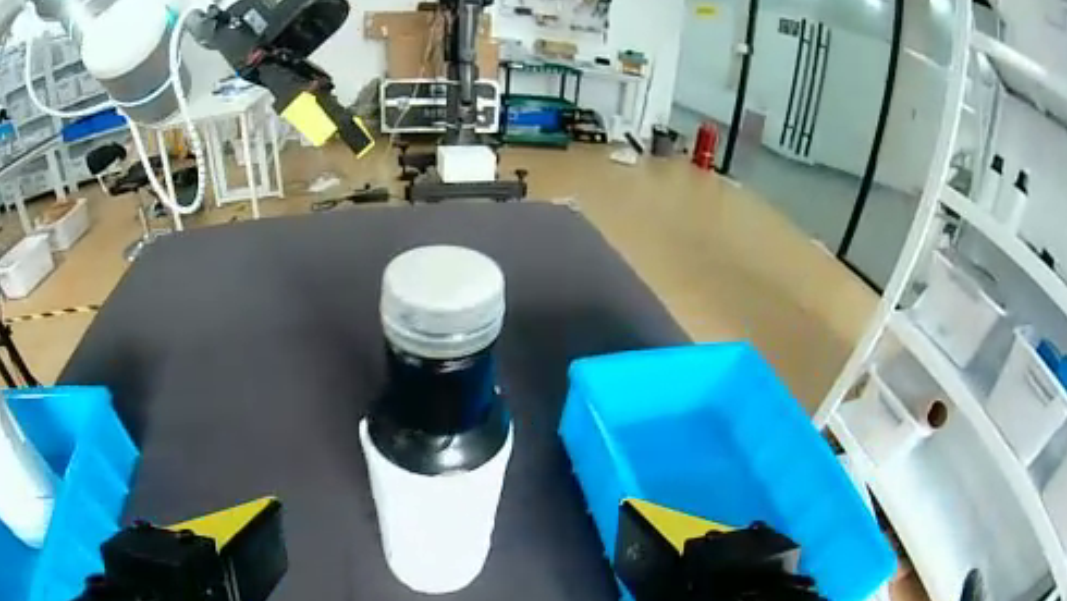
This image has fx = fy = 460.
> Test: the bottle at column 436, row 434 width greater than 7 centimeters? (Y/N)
N
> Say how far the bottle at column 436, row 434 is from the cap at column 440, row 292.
Roughly 5.4 centimeters
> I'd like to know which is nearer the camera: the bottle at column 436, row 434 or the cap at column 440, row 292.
The cap
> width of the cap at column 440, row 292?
Roughly 3.8 centimeters
